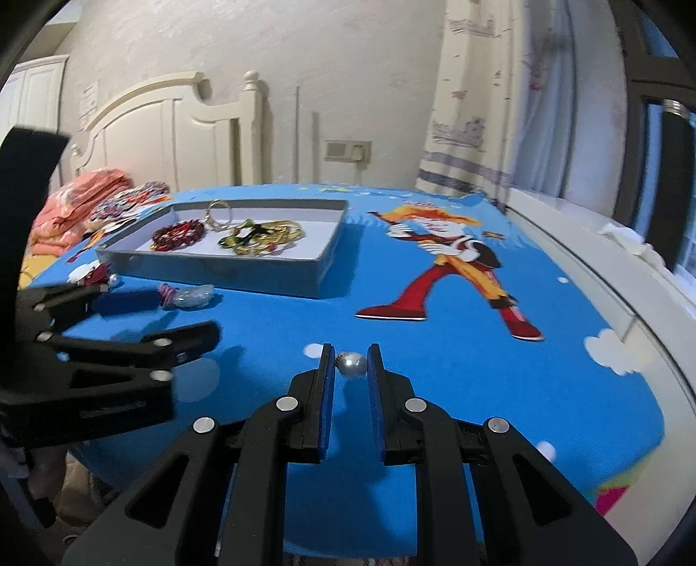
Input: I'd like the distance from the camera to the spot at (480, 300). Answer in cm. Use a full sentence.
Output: The estimated depth of the spot at (480, 300) from the camera is 21.2 cm.
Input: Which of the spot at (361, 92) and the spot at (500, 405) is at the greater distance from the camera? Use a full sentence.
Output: Of the spot at (361, 92) and the spot at (500, 405), the one farther from the camera is the spot at (361, 92).
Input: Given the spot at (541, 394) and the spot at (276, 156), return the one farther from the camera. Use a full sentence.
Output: Between the spot at (541, 394) and the spot at (276, 156), the more distant from the lens is the spot at (276, 156).
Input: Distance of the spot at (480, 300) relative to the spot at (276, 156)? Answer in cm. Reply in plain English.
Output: Straight-line distance, the spot at (276, 156) to the spot at (480, 300): 102.0 cm.
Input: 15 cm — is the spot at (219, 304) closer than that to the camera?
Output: no
